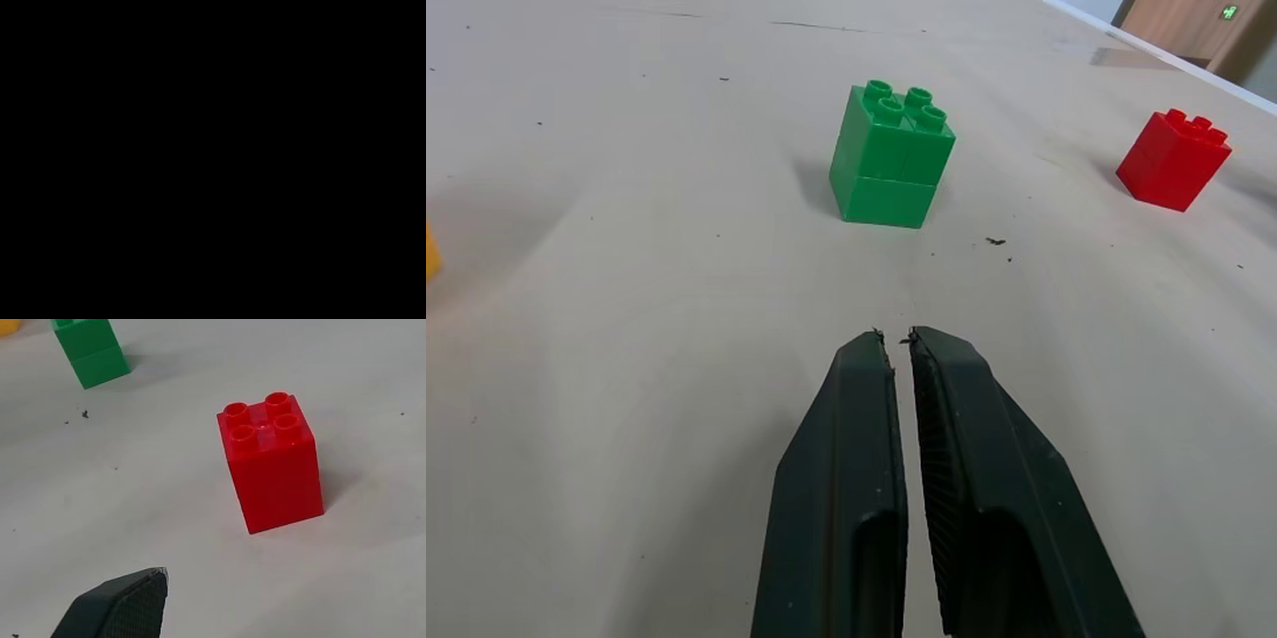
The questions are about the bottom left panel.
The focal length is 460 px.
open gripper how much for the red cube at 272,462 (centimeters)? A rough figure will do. Close to 3 centimeters.
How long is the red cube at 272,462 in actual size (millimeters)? Around 46 millimeters long.
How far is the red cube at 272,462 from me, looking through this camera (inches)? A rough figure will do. The camera is 6 inches from the red cube at 272,462.
